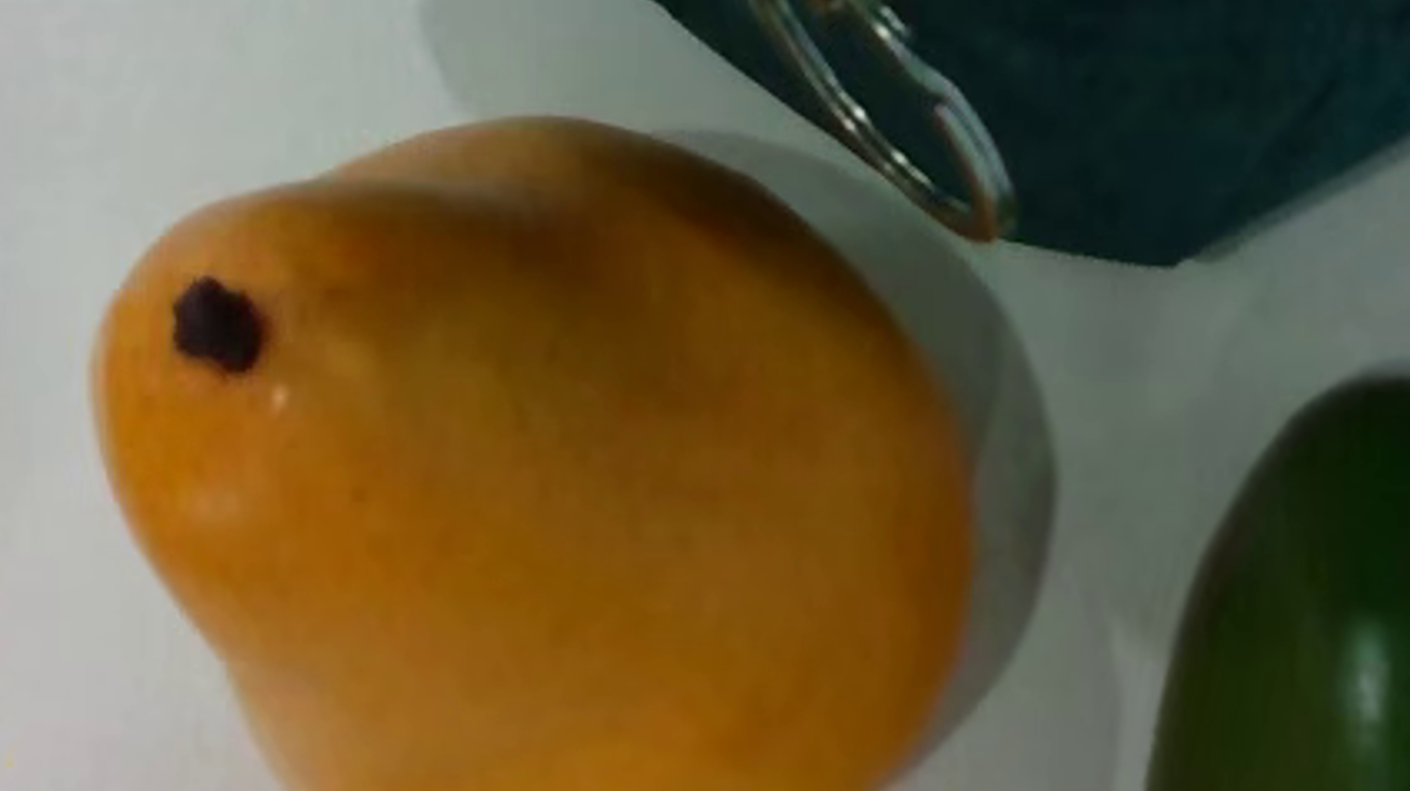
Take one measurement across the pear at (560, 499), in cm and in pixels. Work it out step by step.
Actual size ≈ 7.1 cm
Endpoints: (238, 692), (883, 307)
Size in the image = √((883 − 238)² + (692 − 307)²) = 751 px
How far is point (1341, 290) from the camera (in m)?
0.23
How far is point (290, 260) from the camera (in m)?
0.14
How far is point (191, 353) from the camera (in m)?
0.14
